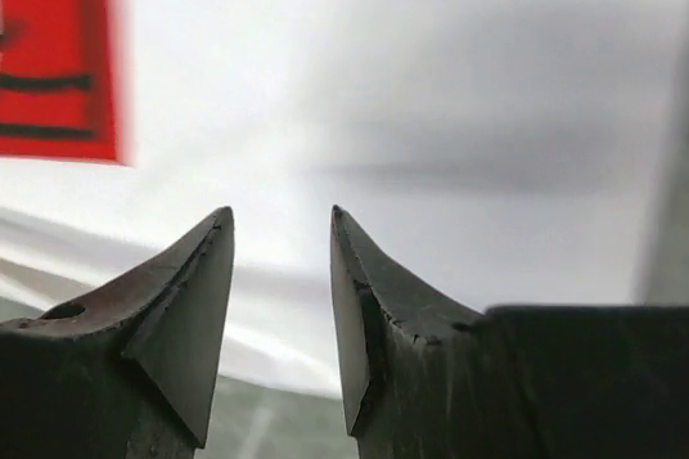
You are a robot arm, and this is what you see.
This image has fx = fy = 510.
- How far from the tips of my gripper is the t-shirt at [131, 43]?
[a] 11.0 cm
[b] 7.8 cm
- [a] 11.0 cm
